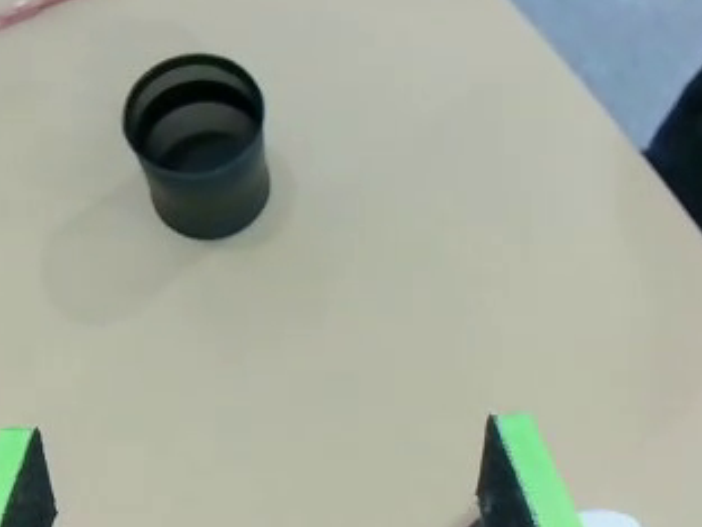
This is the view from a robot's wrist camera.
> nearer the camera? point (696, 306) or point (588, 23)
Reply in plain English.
It looks like point (696, 306) is nearer.
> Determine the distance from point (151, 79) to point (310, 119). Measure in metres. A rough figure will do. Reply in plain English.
About 0.14 m.
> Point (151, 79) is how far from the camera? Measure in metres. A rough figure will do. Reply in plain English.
0.47 m from the camera.
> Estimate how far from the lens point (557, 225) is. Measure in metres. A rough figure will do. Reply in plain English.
Maybe 0.55 m.
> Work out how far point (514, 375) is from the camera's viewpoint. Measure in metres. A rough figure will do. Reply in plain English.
It's 0.51 m away.
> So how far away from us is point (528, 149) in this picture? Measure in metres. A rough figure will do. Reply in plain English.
Somewhere near 0.57 m.
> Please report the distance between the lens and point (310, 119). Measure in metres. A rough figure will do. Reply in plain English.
I'd estimate 0.57 m.
